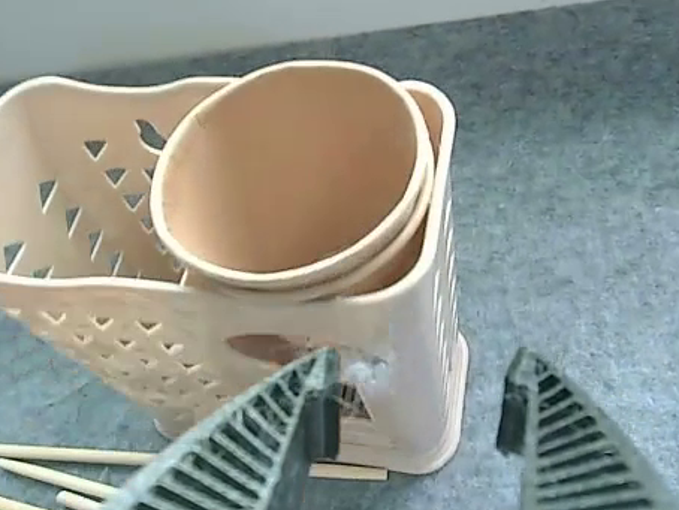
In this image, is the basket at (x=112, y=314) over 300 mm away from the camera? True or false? false
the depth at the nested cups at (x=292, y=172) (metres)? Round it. 0.23 m
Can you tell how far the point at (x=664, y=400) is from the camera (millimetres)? 288 mm
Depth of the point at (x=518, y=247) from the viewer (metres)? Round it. 0.34 m
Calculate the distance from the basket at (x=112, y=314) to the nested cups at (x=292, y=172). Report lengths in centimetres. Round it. 7 cm
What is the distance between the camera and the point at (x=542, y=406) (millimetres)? 108 mm
